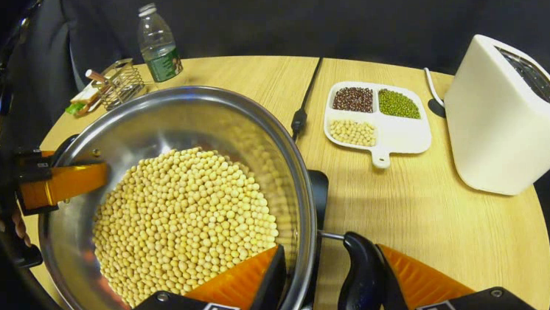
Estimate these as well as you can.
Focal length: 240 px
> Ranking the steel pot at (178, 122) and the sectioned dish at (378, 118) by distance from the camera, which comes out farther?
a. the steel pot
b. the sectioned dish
b
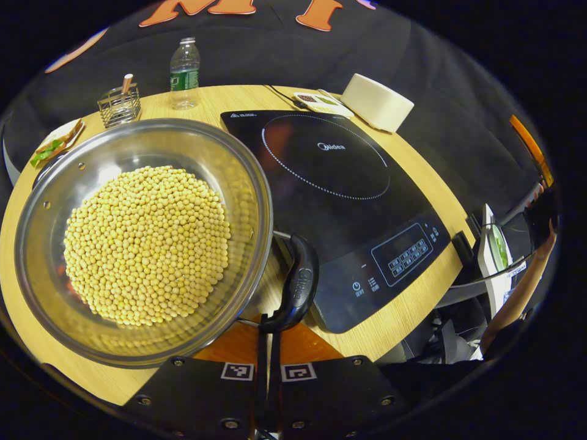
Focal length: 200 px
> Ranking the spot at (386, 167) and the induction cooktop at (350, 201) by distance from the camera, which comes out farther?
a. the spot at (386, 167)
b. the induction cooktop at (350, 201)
a
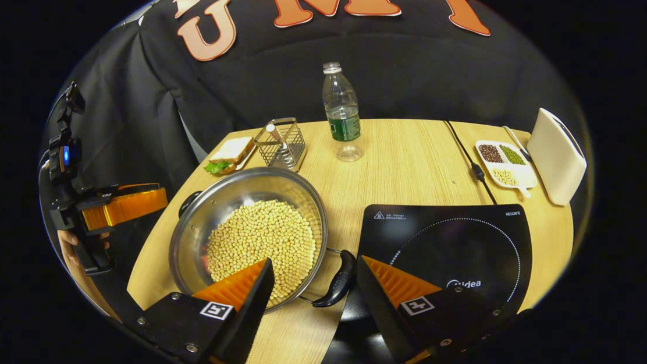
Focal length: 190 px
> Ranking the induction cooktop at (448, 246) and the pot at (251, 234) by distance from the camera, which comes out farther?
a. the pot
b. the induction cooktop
a
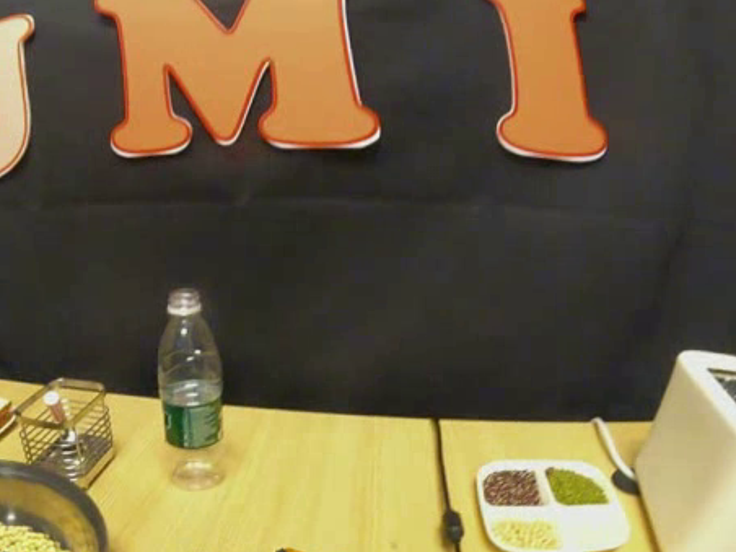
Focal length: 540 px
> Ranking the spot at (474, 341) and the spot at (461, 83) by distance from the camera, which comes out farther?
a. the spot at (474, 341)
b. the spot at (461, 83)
a
